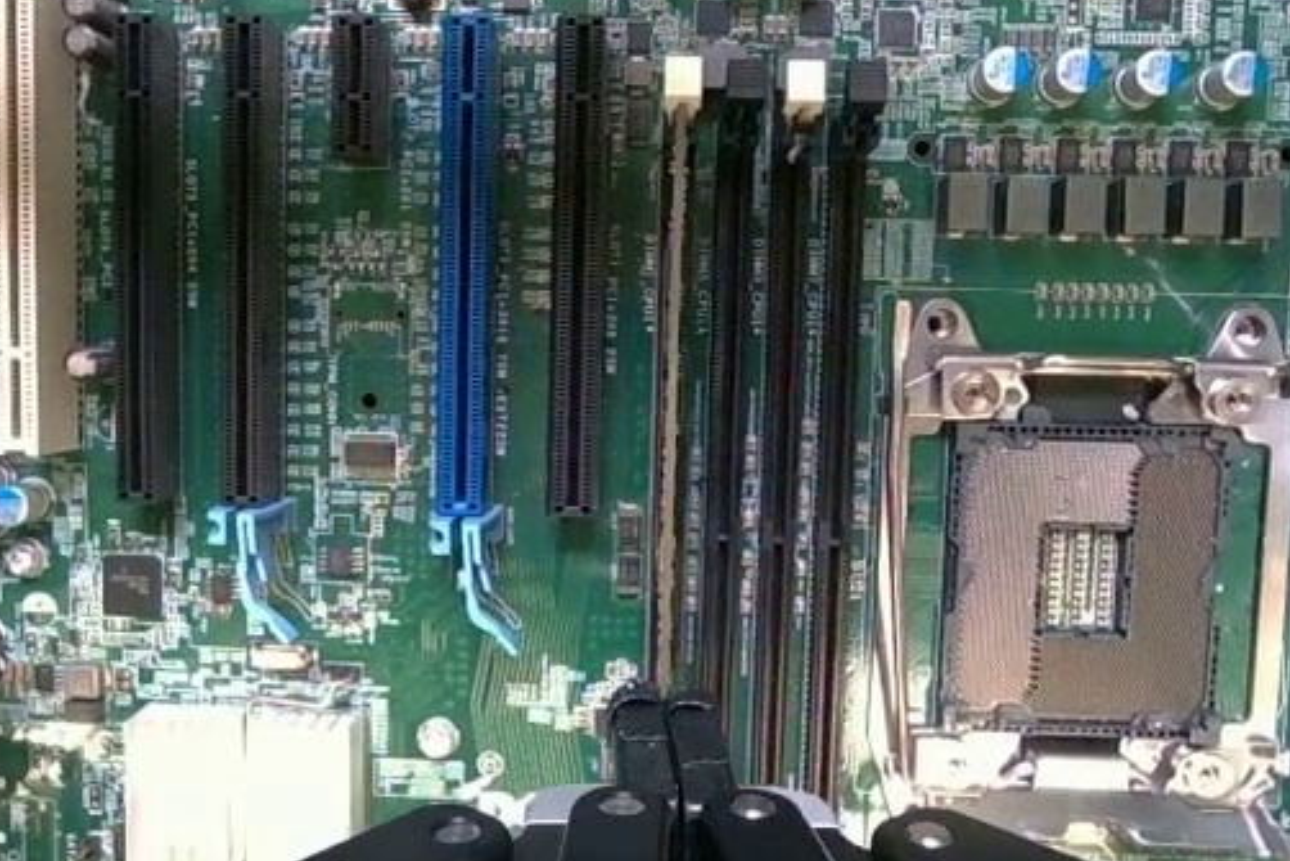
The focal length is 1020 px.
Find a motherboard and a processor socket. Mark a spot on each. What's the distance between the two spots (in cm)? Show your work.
Motherboard: pixel (399, 309), depth ≈ 19.4 cm
Processor socket: pixel (1090, 569), depth ≈ 18.9 cm
Difference in the image plane ≈ 14.0 cm
Depth difference = 19.4 - 18.9 = 0.5 cm
Distance = √(difference in the image plane² + depth difference²) = √(14.0² + 0.5²) = 14.0 cm
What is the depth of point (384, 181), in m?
0.193
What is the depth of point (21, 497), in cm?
19.1
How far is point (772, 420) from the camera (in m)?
0.189
